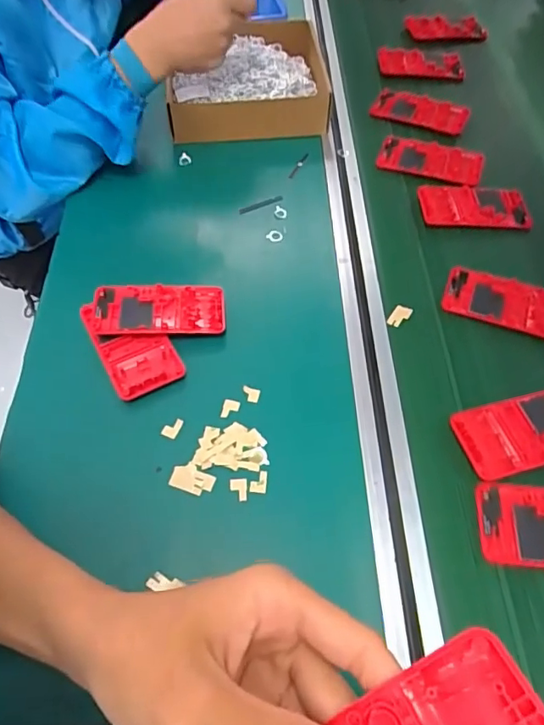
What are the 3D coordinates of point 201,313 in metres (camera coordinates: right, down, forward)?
(-0.068, -0.047, 0.503)

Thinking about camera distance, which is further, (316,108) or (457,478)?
(316,108)

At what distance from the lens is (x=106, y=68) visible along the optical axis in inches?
22.02

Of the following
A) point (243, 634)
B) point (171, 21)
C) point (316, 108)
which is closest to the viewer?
point (243, 634)

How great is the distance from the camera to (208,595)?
0.728ft

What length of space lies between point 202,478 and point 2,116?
44.4 cm

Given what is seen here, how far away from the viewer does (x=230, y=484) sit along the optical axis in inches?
16.37

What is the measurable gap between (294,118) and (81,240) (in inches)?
11.85

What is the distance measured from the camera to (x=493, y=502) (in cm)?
41.0

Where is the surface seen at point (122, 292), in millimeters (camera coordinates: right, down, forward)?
(-144, -67, 505)

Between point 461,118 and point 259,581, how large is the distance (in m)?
0.681

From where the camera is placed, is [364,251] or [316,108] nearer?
[364,251]

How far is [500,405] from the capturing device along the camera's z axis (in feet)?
1.497

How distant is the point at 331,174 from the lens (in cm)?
63.4

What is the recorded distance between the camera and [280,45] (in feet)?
2.388

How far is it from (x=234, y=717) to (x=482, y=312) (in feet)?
1.428

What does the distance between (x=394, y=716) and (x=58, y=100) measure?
0.623 metres

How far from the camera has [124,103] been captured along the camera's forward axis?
0.574m

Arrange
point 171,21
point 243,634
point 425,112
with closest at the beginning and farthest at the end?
point 243,634, point 171,21, point 425,112

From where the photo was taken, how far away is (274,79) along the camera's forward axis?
2.230ft

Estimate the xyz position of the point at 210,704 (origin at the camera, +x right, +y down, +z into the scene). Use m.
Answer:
(-0.022, 0.123, 0.187)

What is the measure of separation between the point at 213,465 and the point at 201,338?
130 mm

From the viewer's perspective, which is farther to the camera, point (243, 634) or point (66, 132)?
point (66, 132)
